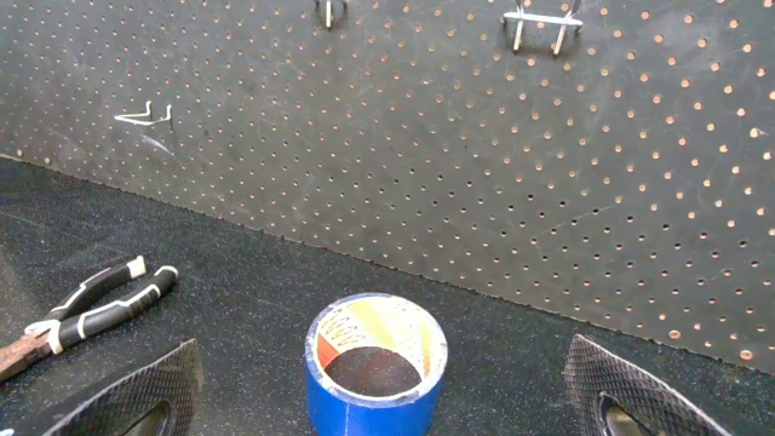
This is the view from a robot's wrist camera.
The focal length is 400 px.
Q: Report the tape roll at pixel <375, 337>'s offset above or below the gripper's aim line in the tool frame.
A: Down: 14.7 cm.
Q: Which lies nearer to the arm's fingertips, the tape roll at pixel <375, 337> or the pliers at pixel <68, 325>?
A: The tape roll.
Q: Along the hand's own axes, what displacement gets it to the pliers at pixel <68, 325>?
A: Left: 22.9 cm, down: 12.4 cm, forward: 13.4 cm.
